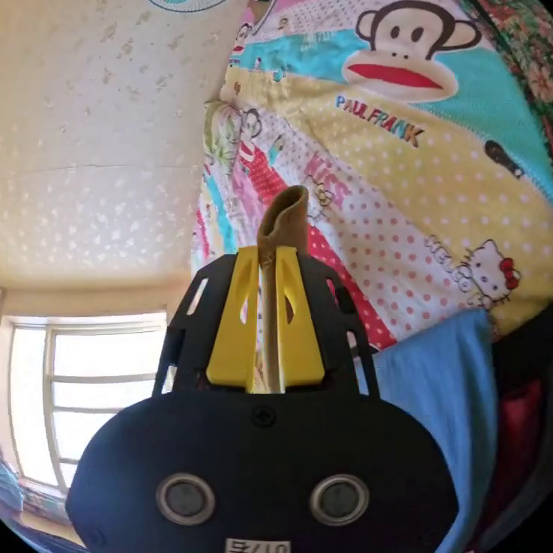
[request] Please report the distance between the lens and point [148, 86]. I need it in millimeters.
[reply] ~530 millimeters
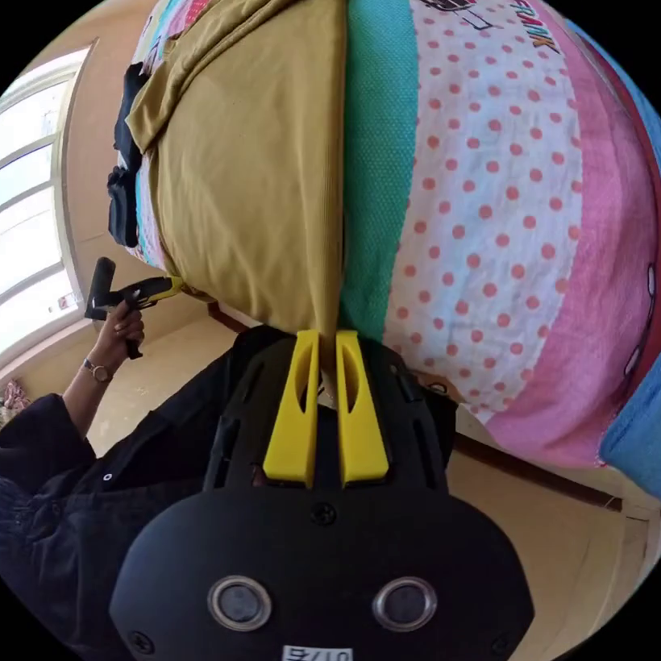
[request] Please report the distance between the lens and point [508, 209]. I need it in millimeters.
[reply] ~97 millimeters
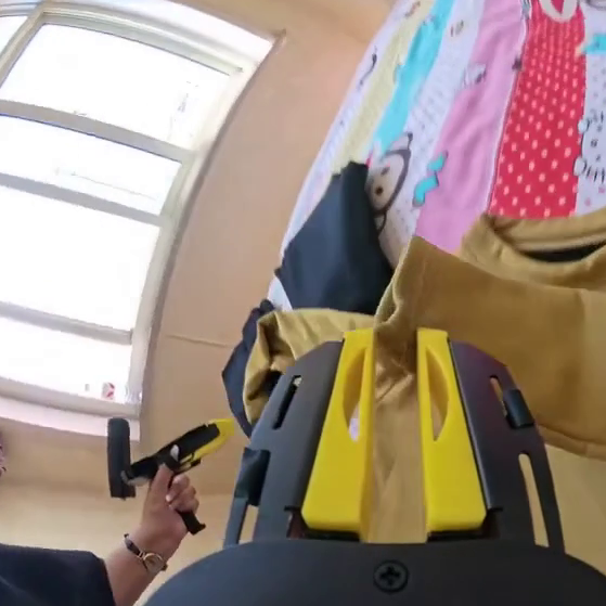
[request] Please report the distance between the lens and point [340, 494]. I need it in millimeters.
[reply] ~59 millimeters
